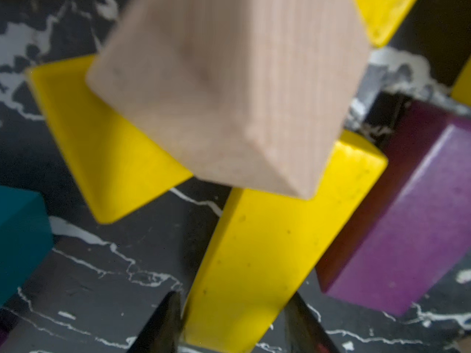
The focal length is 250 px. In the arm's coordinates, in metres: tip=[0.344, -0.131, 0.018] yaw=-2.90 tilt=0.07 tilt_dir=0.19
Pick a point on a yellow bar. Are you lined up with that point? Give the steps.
Yellow bar: pixel (271, 247)
Spot straight below the gripper: (234, 304)
Error right in the image: about 0.011 m
Error up in the image: about 0.036 m
Image right, in the arm's axes = (cos(yaw), sin(yaw)) = (cos(-2.90), sin(-2.90)) = (-0.971, -0.239)
Image up, in the arm's axes = (-sin(yaw), cos(yaw)) = (0.239, -0.971)
Move = error right * image right + error up * image up = 0.011 * (-0.971, -0.239) + 0.036 * (0.239, -0.971) = (-0.002, -0.038) m
New position = tip + move = (0.344, -0.131) + (-0.002, -0.038) = (0.342, -0.169) m
Distance to move = sqrt((-0.002)^2 + (-0.038)^2) = 0.038 m
Lined up (within 0.02 m)? 0.038 >= 0.02, so no
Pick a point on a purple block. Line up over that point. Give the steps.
Purple block: pixel (442, 217)
Spot straight below the gripper: (234, 304)
Error right in the image: about 0.052 m
Error up in the image: about 0.050 m
Image right, in the arm's axes = (cos(yaw), sin(yaw)) = (cos(-2.90), sin(-2.90)) = (-0.971, -0.239)
Image up, in the arm's axes = (-sin(yaw), cos(yaw)) = (0.239, -0.971)
Move = error right * image right + error up * image up = 0.052 * (-0.971, -0.239) + 0.050 * (0.239, -0.971) = (-0.039, -0.061) m
New position = tip + move = (0.344, -0.131) + (-0.039, -0.061) = (0.305, -0.192) m
Distance to move = sqrt((-0.039)^2 + (-0.061)^2) = 0.072 m
Lined up before the move (within 0.02 m)? 0.072 >= 0.02, so no
